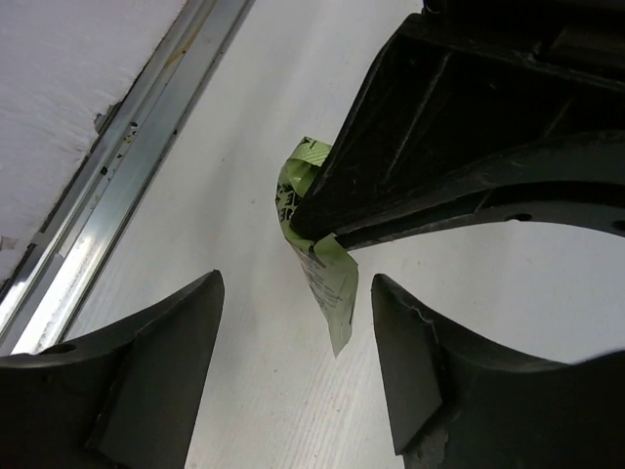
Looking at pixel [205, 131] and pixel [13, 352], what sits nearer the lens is pixel [13, 352].
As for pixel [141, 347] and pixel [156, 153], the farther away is pixel [156, 153].
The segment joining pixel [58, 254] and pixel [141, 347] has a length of 20.8 cm.
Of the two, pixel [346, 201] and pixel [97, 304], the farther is pixel [97, 304].
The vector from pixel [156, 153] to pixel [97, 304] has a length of 11.2 cm.
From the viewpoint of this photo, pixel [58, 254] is 24.4 cm away.
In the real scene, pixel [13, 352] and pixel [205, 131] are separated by 18.8 cm, point to point.
